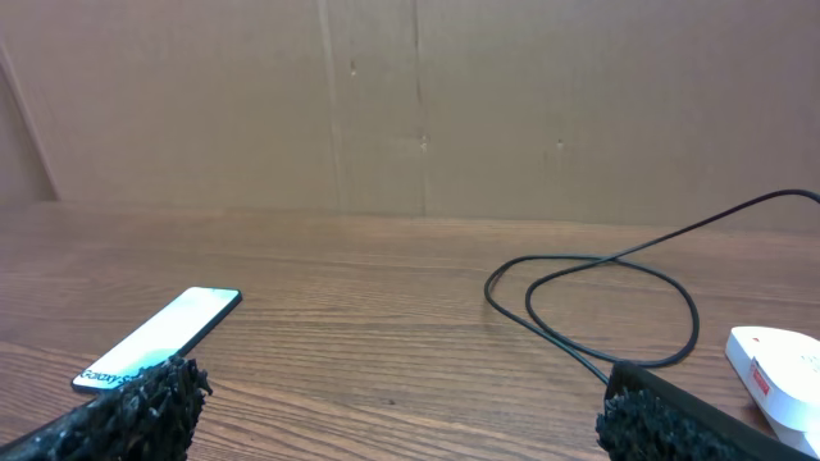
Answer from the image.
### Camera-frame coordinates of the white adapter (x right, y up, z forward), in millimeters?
(238, -89, 265)

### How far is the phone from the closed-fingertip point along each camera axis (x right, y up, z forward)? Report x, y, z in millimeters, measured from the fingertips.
(-237, -70, 323)

